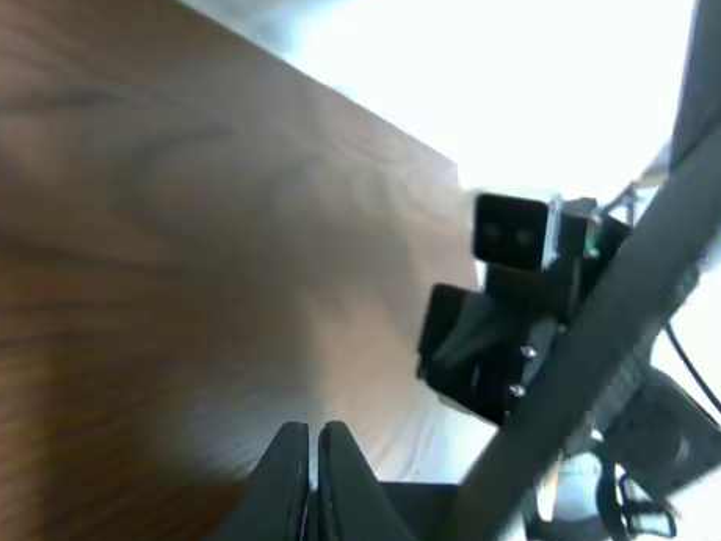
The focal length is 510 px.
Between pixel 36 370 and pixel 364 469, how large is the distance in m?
0.137

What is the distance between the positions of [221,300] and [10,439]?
12.1 centimetres

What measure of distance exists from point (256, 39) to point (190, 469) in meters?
0.271

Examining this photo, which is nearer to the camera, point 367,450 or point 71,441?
point 71,441

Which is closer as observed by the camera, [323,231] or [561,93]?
[323,231]

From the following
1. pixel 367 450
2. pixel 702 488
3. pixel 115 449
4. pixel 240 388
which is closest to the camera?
pixel 115 449

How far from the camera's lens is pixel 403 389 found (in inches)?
19.23

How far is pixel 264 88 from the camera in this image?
333 millimetres

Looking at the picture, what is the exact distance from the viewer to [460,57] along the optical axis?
523 millimetres

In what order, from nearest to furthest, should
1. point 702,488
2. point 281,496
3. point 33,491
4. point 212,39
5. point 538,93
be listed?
point 281,496 < point 33,491 < point 212,39 < point 702,488 < point 538,93

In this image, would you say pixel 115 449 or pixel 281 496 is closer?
pixel 281 496

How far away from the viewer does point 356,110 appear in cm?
49.8

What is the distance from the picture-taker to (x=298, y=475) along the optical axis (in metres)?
0.070

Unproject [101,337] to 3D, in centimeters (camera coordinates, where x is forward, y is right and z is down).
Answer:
(18.4, -9.8, 2.5)

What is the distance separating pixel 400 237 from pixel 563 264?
278 millimetres

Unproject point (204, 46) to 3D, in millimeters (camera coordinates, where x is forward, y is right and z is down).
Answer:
(277, -88, -126)

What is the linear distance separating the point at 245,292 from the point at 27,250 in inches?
4.95

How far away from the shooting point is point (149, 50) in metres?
0.234

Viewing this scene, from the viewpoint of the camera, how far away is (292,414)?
0.300 meters

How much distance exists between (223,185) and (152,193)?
2.20 inches

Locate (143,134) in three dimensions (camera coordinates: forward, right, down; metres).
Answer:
(0.222, -0.099, -0.062)

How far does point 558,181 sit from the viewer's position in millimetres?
1153

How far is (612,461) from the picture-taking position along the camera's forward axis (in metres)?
0.332
